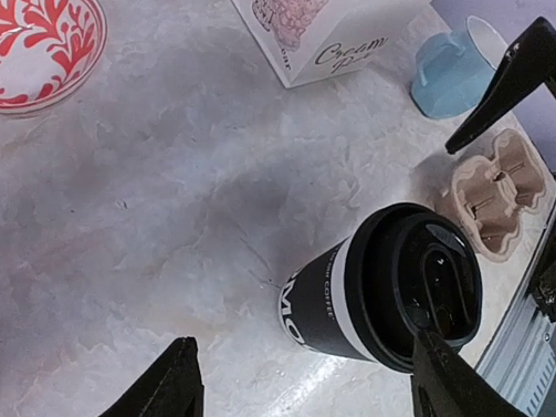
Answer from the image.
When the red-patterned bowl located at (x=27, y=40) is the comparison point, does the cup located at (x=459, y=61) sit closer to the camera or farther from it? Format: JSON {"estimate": "farther"}
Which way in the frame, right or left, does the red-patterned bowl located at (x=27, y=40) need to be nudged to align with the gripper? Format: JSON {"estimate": "right"}
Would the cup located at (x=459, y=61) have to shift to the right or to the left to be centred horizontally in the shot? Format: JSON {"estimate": "left"}
